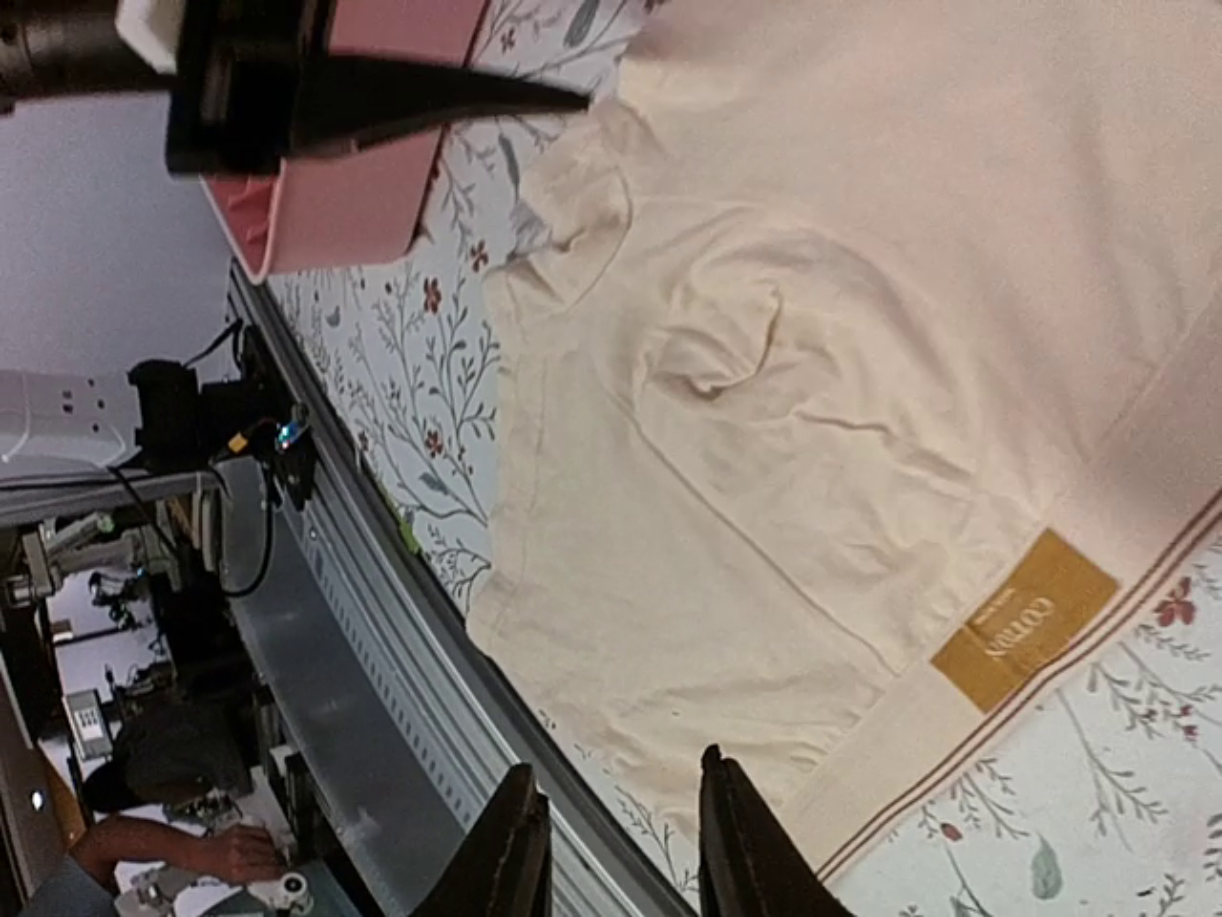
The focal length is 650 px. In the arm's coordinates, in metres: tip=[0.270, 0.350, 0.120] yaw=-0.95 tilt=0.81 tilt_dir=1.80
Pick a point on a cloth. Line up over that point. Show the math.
Cloth: pixel (863, 371)
Going straight down, the gripper lands at: (893, 587)
Gap right in the image ≈ -0.012 m
Gap up in the image ≈ 0.060 m
Image right, in the arm's axes = (cos(yaw), sin(yaw)) = (cos(-0.95), sin(-0.95)) = (0.582, -0.813)
Image up, in the arm's axes = (-sin(yaw), cos(yaw)) = (0.813, 0.582)
Move = gap right * image right + gap up * image up = -0.012 * (0.582, -0.813) + 0.060 * (0.813, 0.582) = (0.042, 0.045) m
New position = tip + move = (0.270, 0.350) + (0.042, 0.045) = (0.312, 0.395) m
Distance to move = sqrt(0.042^2 + 0.045^2) = 0.062 m
Lined up before the move (within 0.02 m)? 0.062 >= 0.02, so no
